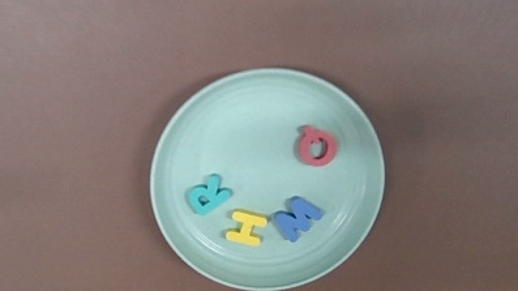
Q: Check whether the green plate measures more than 400 mm from side to side.
A: Nope.
Q: What distance separates the green plate from the camera?
A: 440 mm.
